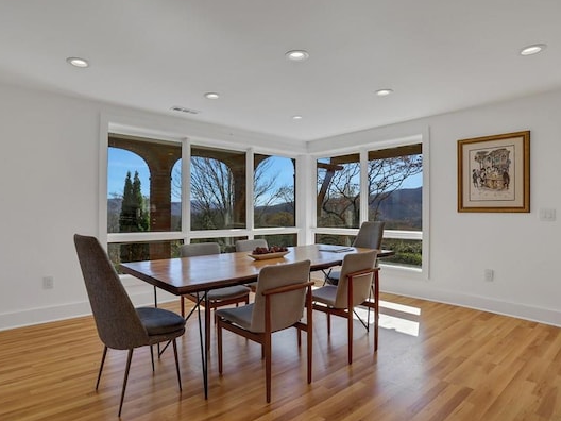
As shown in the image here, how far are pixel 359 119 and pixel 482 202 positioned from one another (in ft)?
5.70

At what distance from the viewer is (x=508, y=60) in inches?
113

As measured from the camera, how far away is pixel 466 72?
3127 mm

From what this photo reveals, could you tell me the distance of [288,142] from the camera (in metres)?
5.90

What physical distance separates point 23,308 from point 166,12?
3.09m

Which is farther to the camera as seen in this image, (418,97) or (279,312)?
(418,97)

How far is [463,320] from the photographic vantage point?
3766mm

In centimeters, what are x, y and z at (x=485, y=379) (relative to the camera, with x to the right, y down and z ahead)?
(138, 114, 249)

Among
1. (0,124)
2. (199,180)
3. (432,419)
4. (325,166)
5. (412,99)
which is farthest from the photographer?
(325,166)

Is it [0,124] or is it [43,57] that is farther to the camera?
[0,124]

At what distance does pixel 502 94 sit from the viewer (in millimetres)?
3740

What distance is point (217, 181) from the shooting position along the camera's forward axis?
5.16 m

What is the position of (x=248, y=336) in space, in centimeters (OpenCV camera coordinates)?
(-21, 80, 224)

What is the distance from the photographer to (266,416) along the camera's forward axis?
1.99 metres

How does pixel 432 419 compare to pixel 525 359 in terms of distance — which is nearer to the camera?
pixel 432 419

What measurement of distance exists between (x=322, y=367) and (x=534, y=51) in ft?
9.10

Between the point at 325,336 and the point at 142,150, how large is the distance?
305cm

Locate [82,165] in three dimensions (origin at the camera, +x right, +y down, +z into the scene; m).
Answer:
(-2.13, -0.49, 3.72)

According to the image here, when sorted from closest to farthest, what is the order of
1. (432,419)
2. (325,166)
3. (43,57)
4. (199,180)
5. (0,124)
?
(432,419), (43,57), (0,124), (199,180), (325,166)

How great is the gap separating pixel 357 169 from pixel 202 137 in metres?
2.46

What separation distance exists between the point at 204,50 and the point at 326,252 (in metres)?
2.03

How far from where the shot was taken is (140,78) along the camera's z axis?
10.2 ft

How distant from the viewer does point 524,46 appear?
2.64 m
